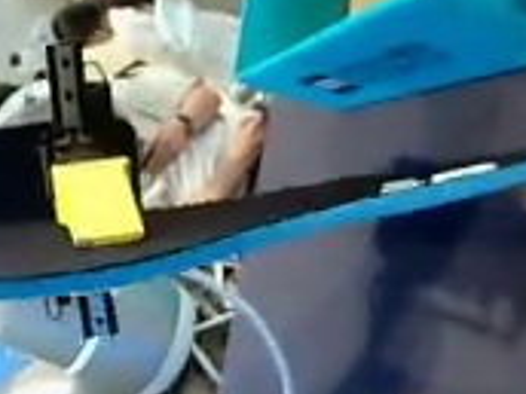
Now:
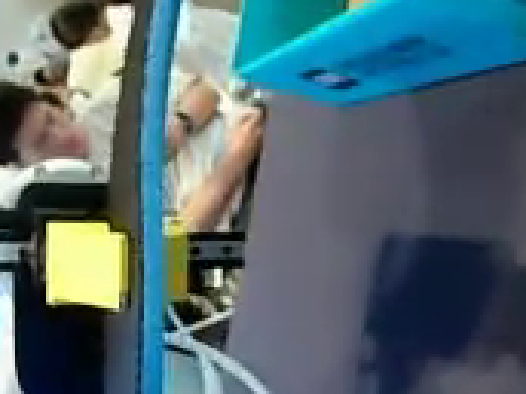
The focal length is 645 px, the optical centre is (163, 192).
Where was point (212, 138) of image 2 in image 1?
[213, 141]
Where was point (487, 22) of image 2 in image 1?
[487, 29]
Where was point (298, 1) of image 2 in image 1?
[299, 6]
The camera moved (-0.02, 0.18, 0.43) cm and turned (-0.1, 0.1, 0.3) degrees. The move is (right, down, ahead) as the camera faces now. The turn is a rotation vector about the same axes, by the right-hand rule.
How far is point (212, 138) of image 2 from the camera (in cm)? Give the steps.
In image 1: (213, 141)
Lens distortion: small
Corrected for the turn = (213, 141) rotated by (0.1, -0.1, -0.3) degrees = (212, 140)
Shift in y = 140 - 138 = 2 px, too small to triangulate
Estimated depth ≈ 160.4 cm
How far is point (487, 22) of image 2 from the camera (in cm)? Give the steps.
In image 1: (487, 29)
Lens distortion: too large to triangulate
Estimated depth ≈ 39.6 cm
